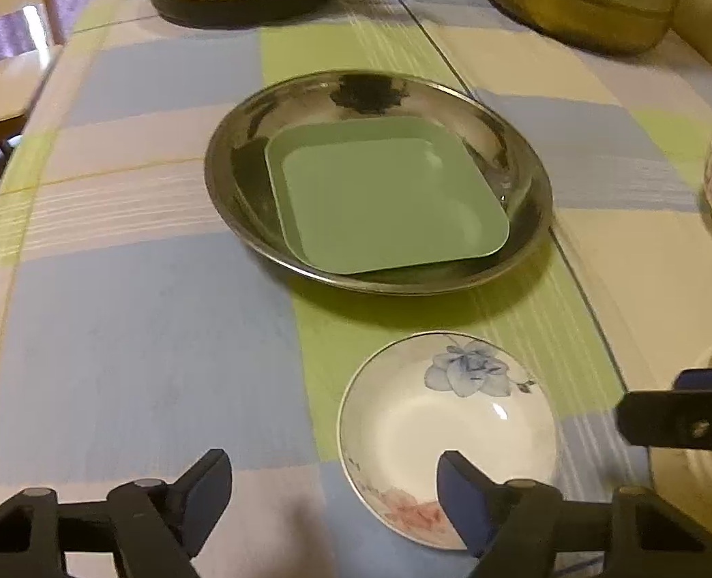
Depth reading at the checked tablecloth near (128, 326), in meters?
roughly 0.256m
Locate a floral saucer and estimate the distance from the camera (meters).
(451, 435), 0.232m
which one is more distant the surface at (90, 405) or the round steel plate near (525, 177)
the round steel plate near (525, 177)
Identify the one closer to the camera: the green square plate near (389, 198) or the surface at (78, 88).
the green square plate near (389, 198)
